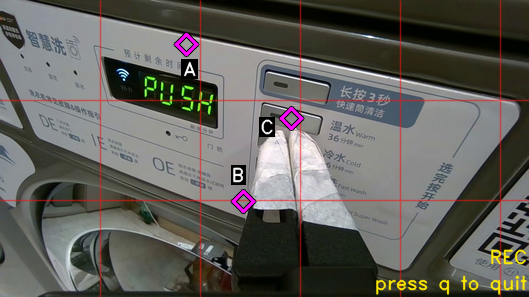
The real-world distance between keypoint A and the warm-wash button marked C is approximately 6.2 centimetres.
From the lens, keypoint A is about 13.0 centimetres away.
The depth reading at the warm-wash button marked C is 13.1 centimetres.
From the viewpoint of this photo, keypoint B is 17.3 centimetres away.
